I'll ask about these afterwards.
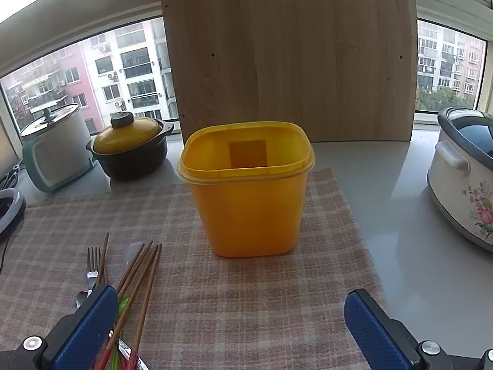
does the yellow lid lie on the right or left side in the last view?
left

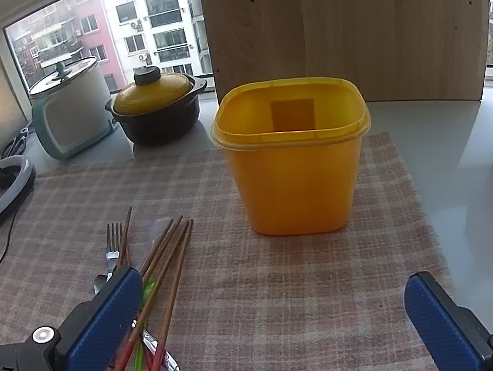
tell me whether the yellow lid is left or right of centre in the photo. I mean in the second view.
left

